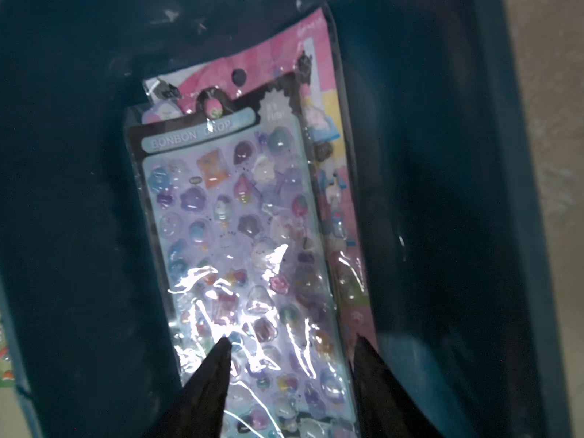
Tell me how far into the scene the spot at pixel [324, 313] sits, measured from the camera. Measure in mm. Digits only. 128
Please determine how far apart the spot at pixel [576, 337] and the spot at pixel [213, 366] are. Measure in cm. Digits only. 15.7
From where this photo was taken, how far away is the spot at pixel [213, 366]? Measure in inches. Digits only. 3.1
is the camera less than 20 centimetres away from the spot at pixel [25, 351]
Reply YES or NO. YES
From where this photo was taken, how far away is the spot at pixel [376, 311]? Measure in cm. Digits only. 12.6
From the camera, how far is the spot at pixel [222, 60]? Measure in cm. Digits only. 11.6
